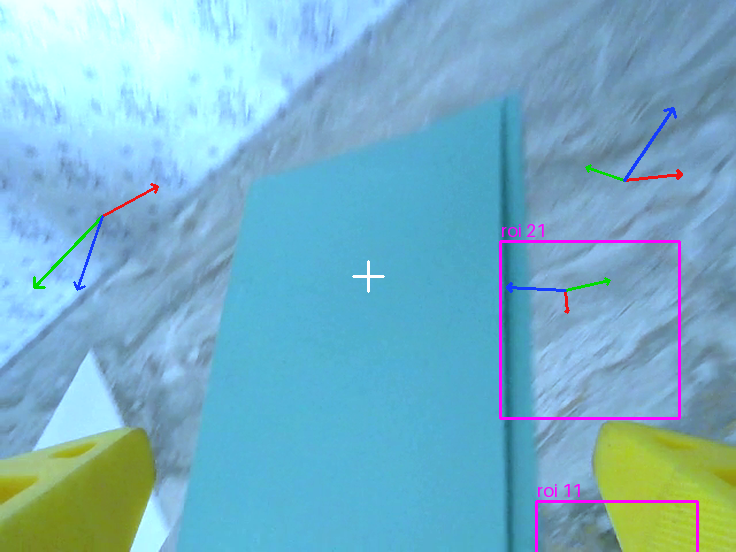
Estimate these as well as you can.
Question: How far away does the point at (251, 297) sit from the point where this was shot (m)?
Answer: approximately 0.356 m

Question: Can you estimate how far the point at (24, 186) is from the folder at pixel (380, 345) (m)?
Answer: approximately 0.444 m

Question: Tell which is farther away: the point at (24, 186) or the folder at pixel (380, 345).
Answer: the point at (24, 186)

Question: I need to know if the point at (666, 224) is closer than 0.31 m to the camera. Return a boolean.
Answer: true

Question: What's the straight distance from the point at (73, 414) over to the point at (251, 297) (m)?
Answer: approximately 0.328 m

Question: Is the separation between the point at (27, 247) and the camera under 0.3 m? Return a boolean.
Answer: false

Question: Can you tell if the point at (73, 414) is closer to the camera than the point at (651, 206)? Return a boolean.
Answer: false

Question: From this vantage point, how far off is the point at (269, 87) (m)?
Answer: approximately 0.439 m

